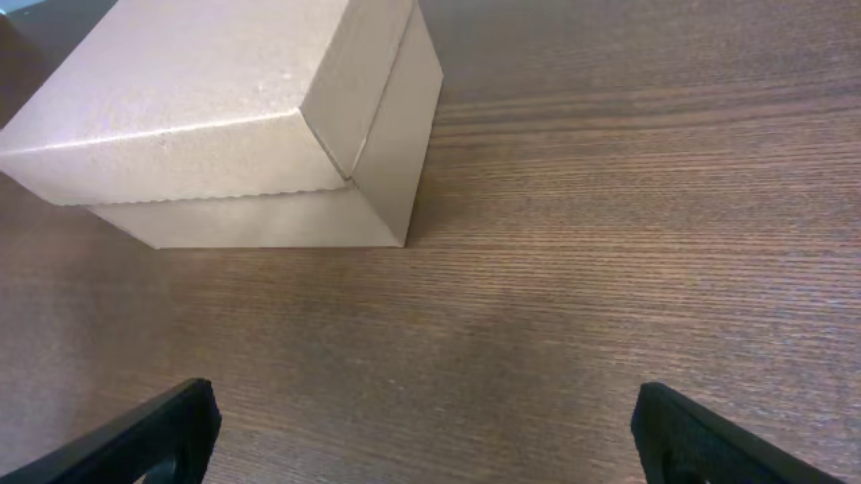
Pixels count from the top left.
From the wrist camera, does the box at [351, 215] show up left or right of the gripper?
[1] left [2] right
1
How far does the hand have to reach forward to get level with the box at [351, 215]?
[1] 23.7 inches [2] 5.0 inches [3] 8.4 inches [4] 14.1 inches
2
